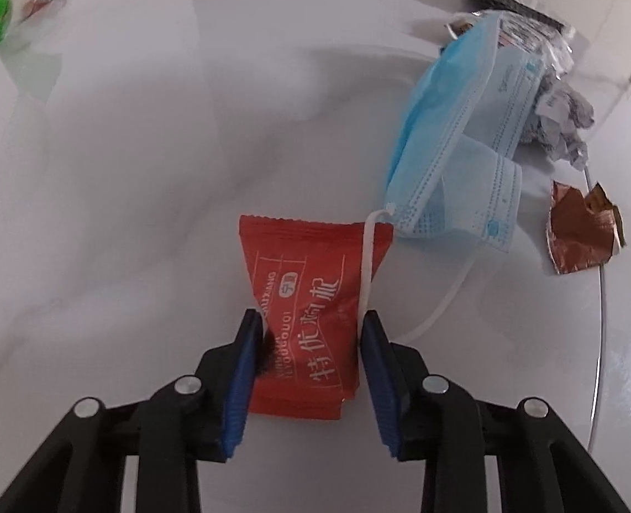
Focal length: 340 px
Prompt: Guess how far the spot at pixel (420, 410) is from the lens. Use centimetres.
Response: 7.5 cm

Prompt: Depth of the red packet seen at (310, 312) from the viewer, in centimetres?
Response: 11.3 cm

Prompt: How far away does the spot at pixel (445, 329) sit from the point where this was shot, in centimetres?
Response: 13.6 cm

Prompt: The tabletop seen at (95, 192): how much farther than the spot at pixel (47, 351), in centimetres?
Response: 3.8 cm

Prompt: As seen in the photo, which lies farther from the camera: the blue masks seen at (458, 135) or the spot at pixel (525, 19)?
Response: the spot at pixel (525, 19)

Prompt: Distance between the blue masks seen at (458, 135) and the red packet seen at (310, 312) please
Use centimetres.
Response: 10.8 cm

